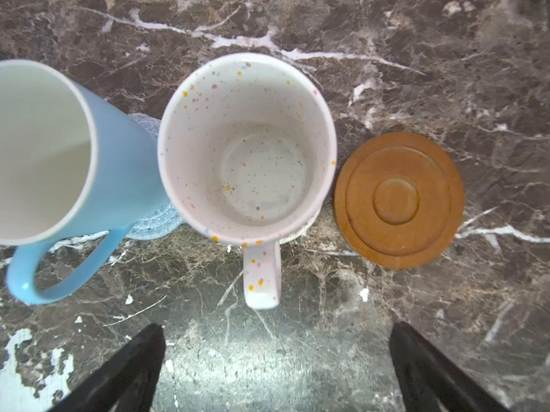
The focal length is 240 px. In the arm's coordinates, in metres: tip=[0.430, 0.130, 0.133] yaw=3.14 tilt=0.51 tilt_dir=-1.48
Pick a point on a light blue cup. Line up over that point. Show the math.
Light blue cup: at (49, 164)
Where the gripper would land: (276, 306)
Gap right in the picture: about -0.159 m
Gap up in the picture: about 0.080 m
Picture right, in the arm's axes = (cos(yaw), sin(yaw)) = (cos(3.14), sin(3.14)) = (-1.000, 0.002)
Picture up, in the arm's axes = (-sin(yaw), cos(yaw)) = (-0.002, -1.000)
Move = gap right * picture right + gap up * picture up = -0.159 * (-1.000, 0.002) + 0.080 * (-0.002, -1.000) = (0.159, -0.080) m
New position = tip + move = (0.430, 0.130) + (0.159, -0.080) = (0.589, 0.050) m
Distance to move = sqrt(0.159^2 + (-0.080)^2) = 0.178 m
Lined up before moving (within 0.02 m)? 0.178 >= 0.02, so no
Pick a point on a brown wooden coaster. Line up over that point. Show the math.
Brown wooden coaster: at (398, 193)
Where the gripper would land: (276, 306)
Gap right in the picture: about 0.104 m
Gap up in the picture: about 0.061 m
Picture right, in the arm's axes = (cos(yaw), sin(yaw)) = (cos(3.14), sin(3.14)) = (-1.000, 0.002)
Picture up, in the arm's axes = (-sin(yaw), cos(yaw)) = (-0.002, -1.000)
Move = gap right * picture right + gap up * picture up = 0.104 * (-1.000, 0.002) + 0.061 * (-0.002, -1.000) = (-0.104, -0.061) m
New position = tip + move = (0.430, 0.130) + (-0.104, -0.061) = (0.326, 0.069) m
Distance to move = sqrt((-0.104)^2 + (-0.061)^2) = 0.121 m
Lined up before moving (within 0.02 m)? 0.121 >= 0.02, so no
